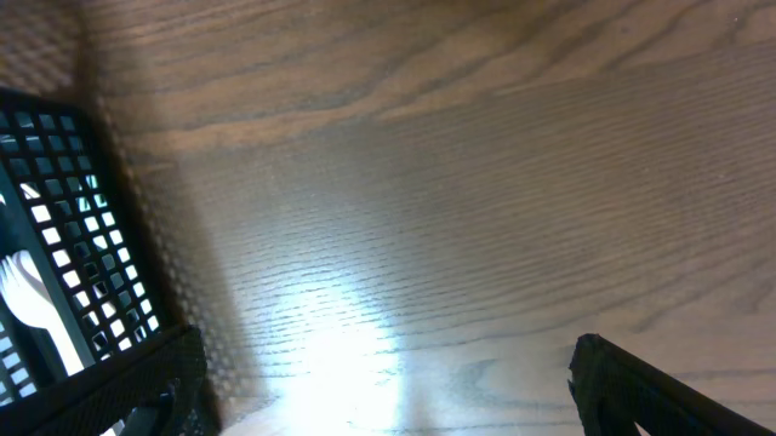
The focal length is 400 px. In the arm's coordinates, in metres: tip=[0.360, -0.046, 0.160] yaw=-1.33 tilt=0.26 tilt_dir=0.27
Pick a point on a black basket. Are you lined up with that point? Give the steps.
Black basket: pixel (74, 224)
Spot straight below the gripper: (388, 226)
Gap right in the image ≈ -0.174 m
Gap up in the image ≈ 0.010 m
Image right, in the arm's axes = (cos(yaw), sin(yaw)) = (cos(-1.33), sin(-1.33)) = (0.238, -0.971)
Image up, in the arm's axes = (-sin(yaw), cos(yaw)) = (0.971, 0.238)
Move = gap right · image right + gap up · image up = -0.174 · (0.238, -0.971) + 0.010 · (0.971, 0.238) = (-0.032, 0.171) m
Goal = tip + move = (0.360, -0.046) + (-0.032, 0.171) = (0.328, 0.125) m
Distance to move = √((-0.032)² + 0.171²) = 0.174 m
Lined up (within 0.02 m)? 0.174 ≥ 0.02, so no
